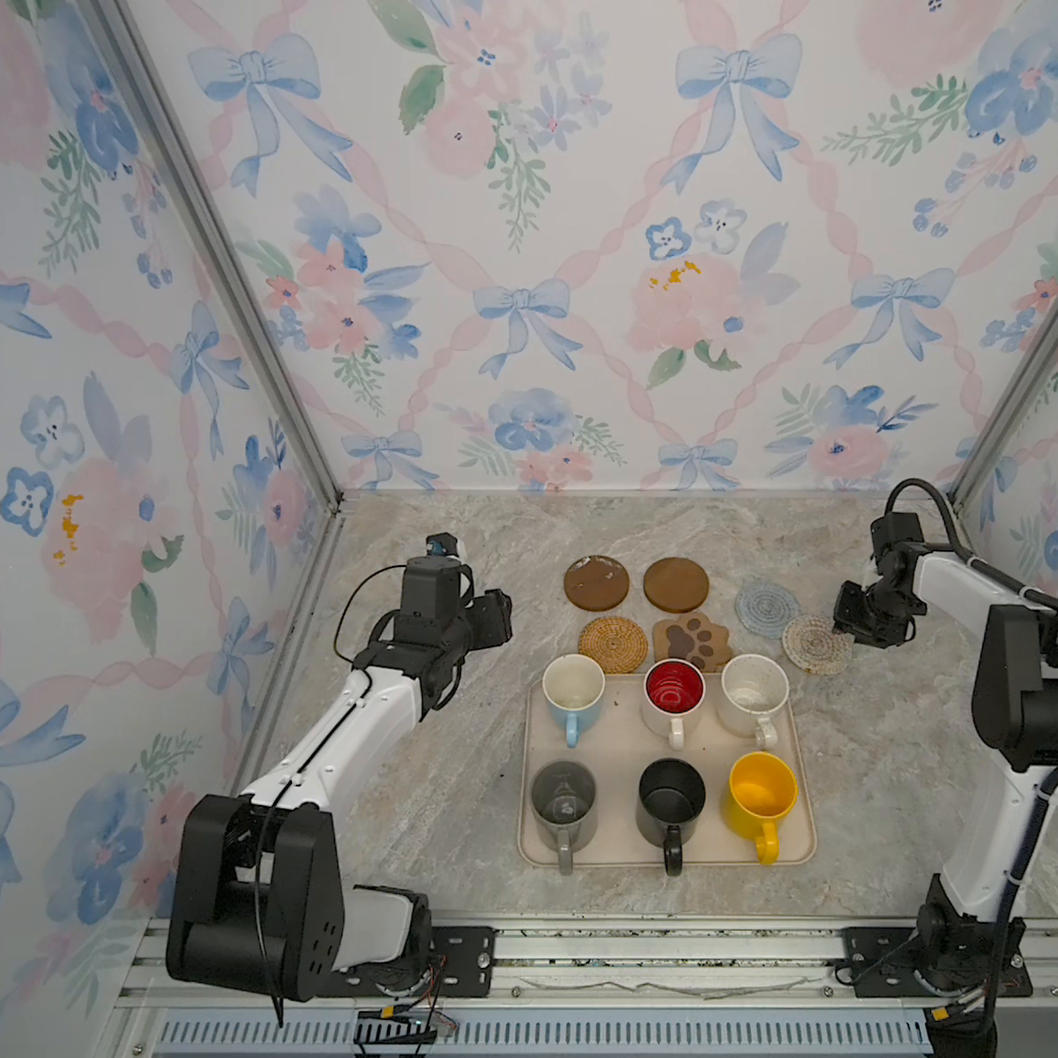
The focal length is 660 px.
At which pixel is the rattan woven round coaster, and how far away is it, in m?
(618, 644), 1.022 m
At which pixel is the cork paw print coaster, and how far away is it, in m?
(696, 637), 1.033 m
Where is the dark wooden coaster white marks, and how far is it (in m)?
(595, 583), 1.101 m
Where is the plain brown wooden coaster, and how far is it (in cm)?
(674, 584), 110.5 cm
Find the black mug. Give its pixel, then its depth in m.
(669, 799), 0.863 m
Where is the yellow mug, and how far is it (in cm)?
(762, 786), 85.9 cm
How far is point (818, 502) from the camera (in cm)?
122.9
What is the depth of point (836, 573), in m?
1.122
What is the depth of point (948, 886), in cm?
66.8
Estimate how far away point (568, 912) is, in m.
0.801
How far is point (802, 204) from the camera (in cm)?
87.4
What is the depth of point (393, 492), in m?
1.237
